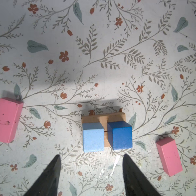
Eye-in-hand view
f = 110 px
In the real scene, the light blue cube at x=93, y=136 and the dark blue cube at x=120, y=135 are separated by 0.039m, point to point.
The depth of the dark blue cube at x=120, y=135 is 0.159m.
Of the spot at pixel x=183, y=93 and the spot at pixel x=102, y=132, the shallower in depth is the spot at pixel x=102, y=132.
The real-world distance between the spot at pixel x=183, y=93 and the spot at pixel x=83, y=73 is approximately 0.194m.
